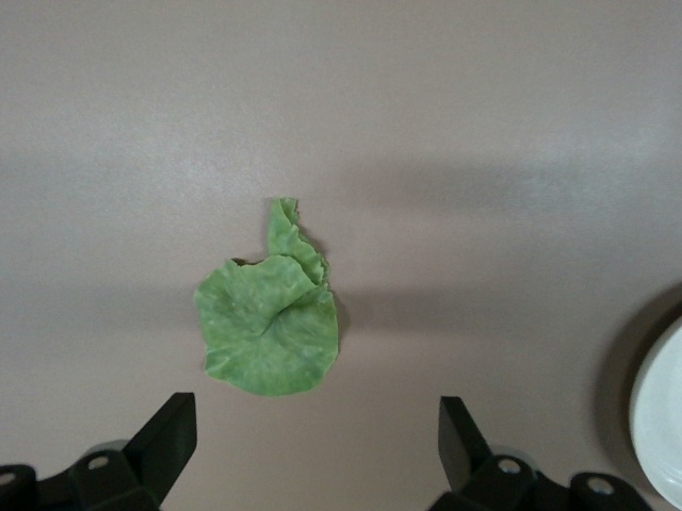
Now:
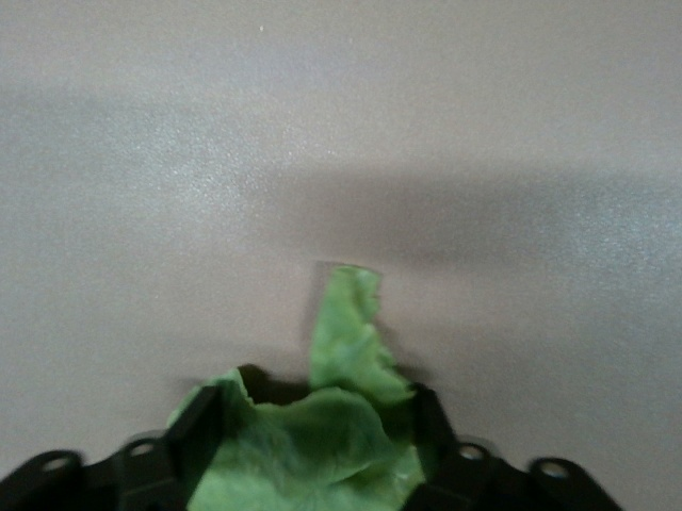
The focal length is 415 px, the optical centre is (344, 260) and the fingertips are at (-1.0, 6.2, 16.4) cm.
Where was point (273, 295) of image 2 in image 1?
[242, 219]
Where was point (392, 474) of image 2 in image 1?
[316, 301]
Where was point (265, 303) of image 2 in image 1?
[238, 224]
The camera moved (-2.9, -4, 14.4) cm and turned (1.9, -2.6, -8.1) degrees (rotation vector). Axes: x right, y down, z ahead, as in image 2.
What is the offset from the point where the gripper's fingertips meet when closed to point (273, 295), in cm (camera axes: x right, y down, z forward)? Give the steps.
Same point in image 1: (242, 219)
Lens distortion: small
With the camera's turn undone = (242, 219) rotated by (-1.9, 2.6, 8.1) degrees = (268, 221)
Shift in y = 221 − 295 = -74 px
Pixels from centre = 221 − 260 = -39 px
Depth = (focal length × move down − pixels from centre × move ahead) / shift = (415 × (-4) − (-39) × 14.4) / (-74) = (-1660 − (-561.6)) / (-74) = -1098.4 / (-74) = 14.8 cm
Right of the camera = (x − centre x) × depth / focal length = (273 − 344) × 14.8 / 415 = -2.5 cm
Down from the camera = (y − centre y) × depth / focal length = (295 − 260) × 14.8 / 415 = 1.2 cm
Offset = (right, down, depth) − fingertips = (-2.5, 1.2, 14.8) − (-1.0, 6.2, 16.4) = (-1.5, -5.0, -1.6) cm
Between the fingers? no
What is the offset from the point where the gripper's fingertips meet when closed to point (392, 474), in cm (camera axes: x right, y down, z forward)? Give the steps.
Same point in image 1: (316, 301)
Lens distortion: small
With the camera's turn undone = (316, 301) rotated by (-1.9, 2.6, 8.1) degrees = (328, 312)
Shift in y = 312 − 474 = -162 px
Pixels from centre = 312 − 260 = 52 px
Depth = (focal length × move down − pixels from centre × move ahead) / shift = (415 × (-4) − 52 × 14.4) / (-162) = (-1660 − 748.8) / (-162) = -2408.8 / (-162) = 14.9 cm
Right of the camera = (x − centre x) × depth / focal length = (392 − 344) × 14.9 / 415 = 1.7 cm
Down from the camera = (y − centre y) × depth / focal length = (474 − 260) × 14.9 / 415 = 7.7 cm
Offset = (right, down, depth) − fingertips = (1.7, 7.7, 14.9) − (-1.0, 6.2, 16.4) = (2.7, 1.5, -1.5) cm
Between the fingers? maybe
